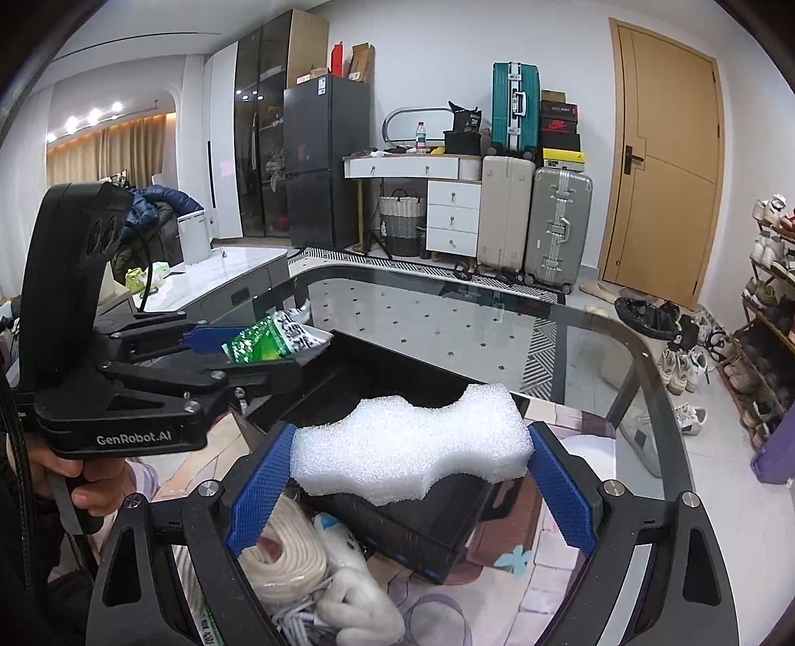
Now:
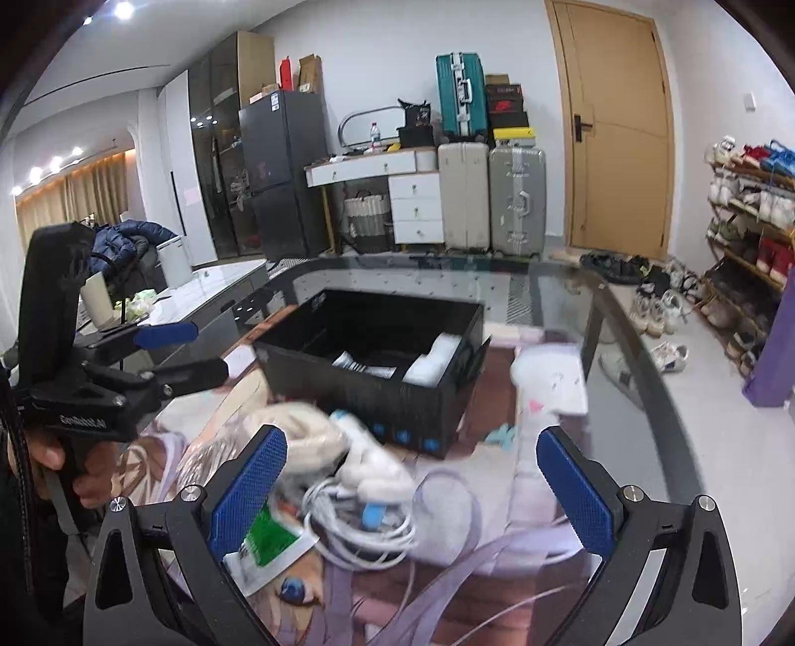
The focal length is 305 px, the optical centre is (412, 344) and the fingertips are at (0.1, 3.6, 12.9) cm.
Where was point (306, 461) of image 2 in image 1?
[279, 595]
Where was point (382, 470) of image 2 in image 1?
[368, 613]
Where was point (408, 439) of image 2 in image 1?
[405, 560]
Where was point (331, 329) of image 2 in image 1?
[338, 376]
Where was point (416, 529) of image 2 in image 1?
out of view
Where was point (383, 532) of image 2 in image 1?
out of view
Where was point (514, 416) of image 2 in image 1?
[532, 537]
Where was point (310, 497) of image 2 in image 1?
[283, 615]
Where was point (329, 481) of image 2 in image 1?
[306, 604]
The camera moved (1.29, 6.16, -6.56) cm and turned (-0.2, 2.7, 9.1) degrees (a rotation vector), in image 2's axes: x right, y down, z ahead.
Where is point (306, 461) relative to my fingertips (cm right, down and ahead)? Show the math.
Same point in image 1: (279, 595)
Lens distortion: too large to triangulate
Depth ≈ 16.2 cm
Right of the camera ≈ -6.2 cm
Down from the camera ≈ 6.9 cm
From the fingertips = (right, down, depth) − fingertips = (-6.2, 6.9, 16.2) − (0.1, 3.6, 12.9) = (-6.3, 3.3, 3.3) cm
If I closed now, would that point be between the fingertips? no
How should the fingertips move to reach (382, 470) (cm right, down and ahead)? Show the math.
Same point in image 1: (368, 613)
Lens distortion: too large to triangulate
Depth ≈ 16.7 cm
Right of the camera ≈ -1.7 cm
Down from the camera ≈ 7.4 cm
From the fingertips = (right, down, depth) − fingertips = (-1.7, 7.4, 16.7) − (0.1, 3.6, 12.9) = (-1.8, 3.8, 3.8) cm
If I closed now, would that point be between the fingertips? no
